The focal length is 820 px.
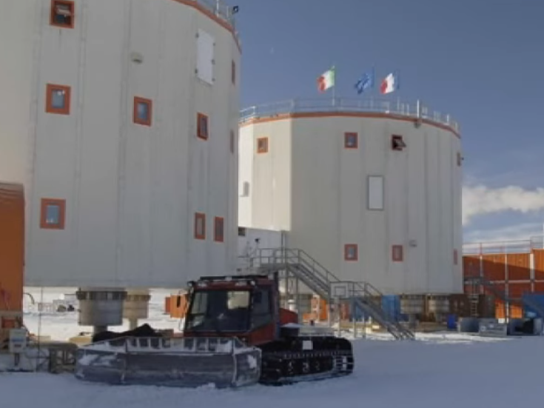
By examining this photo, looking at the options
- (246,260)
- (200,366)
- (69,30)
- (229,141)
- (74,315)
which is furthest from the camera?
(74,315)

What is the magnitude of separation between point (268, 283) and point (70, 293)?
15.1m

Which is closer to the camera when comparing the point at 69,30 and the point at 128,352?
the point at 128,352

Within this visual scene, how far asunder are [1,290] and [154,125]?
9.58 metres

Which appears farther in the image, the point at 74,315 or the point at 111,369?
the point at 74,315

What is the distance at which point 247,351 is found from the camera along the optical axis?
19.8m

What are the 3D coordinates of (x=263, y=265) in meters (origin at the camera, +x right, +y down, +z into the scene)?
(-0.42, 3.19, 42.66)

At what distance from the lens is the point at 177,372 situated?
1971 cm

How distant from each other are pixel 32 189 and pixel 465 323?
2862 centimetres

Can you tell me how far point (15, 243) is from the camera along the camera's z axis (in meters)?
24.8

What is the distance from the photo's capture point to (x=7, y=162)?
94.5 feet

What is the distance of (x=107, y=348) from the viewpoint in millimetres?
20556

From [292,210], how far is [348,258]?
432 centimetres

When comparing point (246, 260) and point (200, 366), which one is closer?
point (200, 366)

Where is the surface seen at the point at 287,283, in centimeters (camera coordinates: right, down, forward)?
(81, 411, 4222)

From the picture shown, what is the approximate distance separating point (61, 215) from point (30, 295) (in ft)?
9.69

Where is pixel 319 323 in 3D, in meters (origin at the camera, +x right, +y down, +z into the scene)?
(2.96, 7.47, 51.21)

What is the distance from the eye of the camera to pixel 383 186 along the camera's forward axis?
49021mm

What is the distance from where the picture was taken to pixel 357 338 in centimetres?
3995

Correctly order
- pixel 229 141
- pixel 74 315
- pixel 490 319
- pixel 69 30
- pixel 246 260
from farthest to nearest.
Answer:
pixel 74 315 > pixel 490 319 > pixel 246 260 > pixel 229 141 > pixel 69 30

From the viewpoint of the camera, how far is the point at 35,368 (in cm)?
2353

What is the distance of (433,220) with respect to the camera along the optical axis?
50521 mm

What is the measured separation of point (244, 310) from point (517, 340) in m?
23.1
